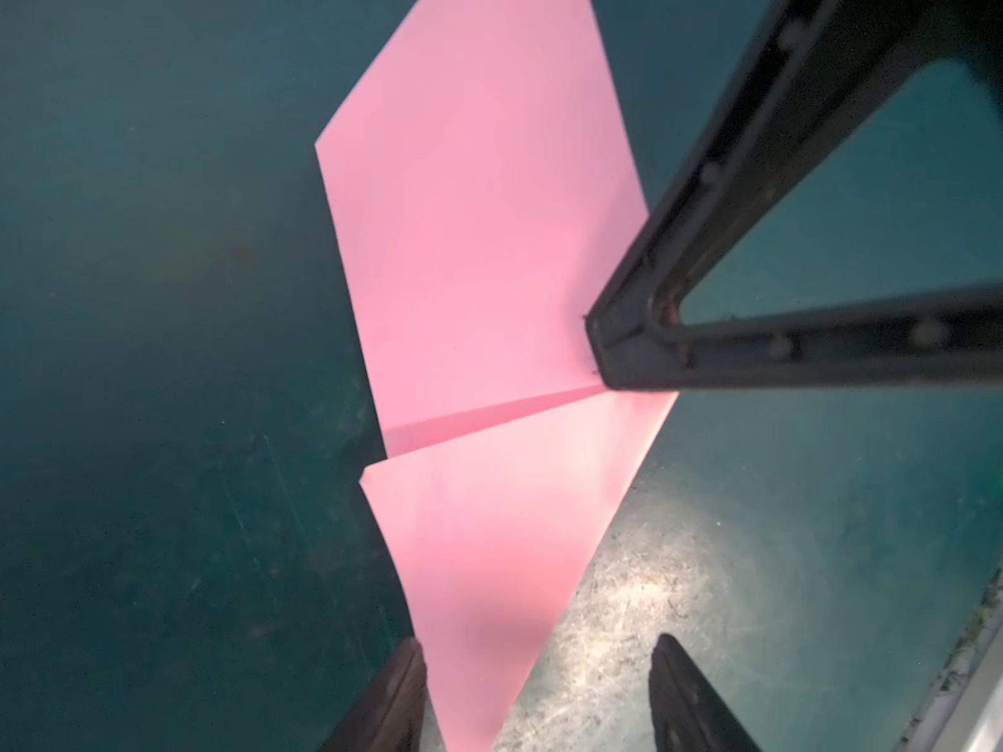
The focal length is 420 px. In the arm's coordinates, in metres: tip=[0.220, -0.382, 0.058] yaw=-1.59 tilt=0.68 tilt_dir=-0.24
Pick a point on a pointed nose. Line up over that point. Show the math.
Pointed nose: pixel (476, 684)
Where the gripper would land: (510, 587)
Offset right in the picture: about -0.010 m
Offset up in the picture: about -0.026 m
Picture right, in the arm's axes = (cos(yaw), sin(yaw)) = (cos(-1.59), sin(-1.59)) = (-0.019, -1.000)
Picture up, in the arm's axes = (-sin(yaw), cos(yaw)) = (1.000, -0.019)
Move = offset right * picture right + offset up * picture up = -0.010 * (-0.019, -1.000) + (-0.026) * (1.000, -0.019) = (-0.026, 0.010) m
New position = tip + move = (0.220, -0.382) + (-0.026, 0.010) = (0.194, -0.372) m
Length of the move = sqrt((-0.026)^2 + 0.010^2) = 0.028 m
Lined up already (within 0.02 m)? 0.028 >= 0.02, so no
